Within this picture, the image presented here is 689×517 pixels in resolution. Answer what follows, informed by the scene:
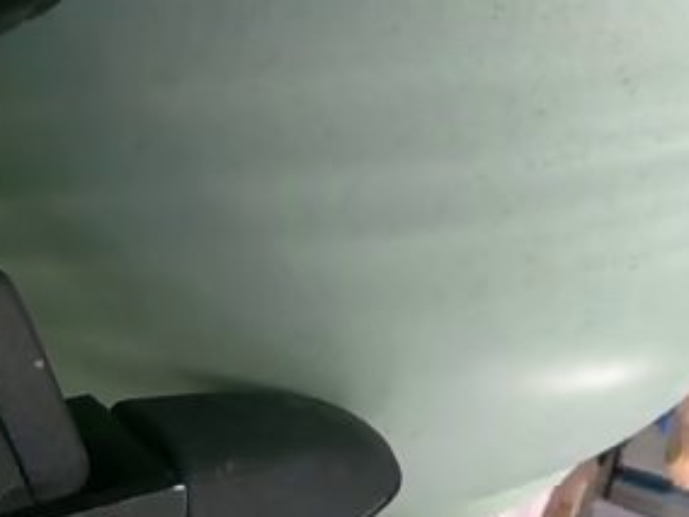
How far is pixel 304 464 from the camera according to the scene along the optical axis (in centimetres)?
9.1

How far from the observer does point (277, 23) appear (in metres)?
0.081

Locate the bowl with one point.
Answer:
[379, 209]

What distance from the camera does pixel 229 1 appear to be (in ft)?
0.263

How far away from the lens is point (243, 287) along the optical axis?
9.4cm

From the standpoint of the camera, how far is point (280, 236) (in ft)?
0.299
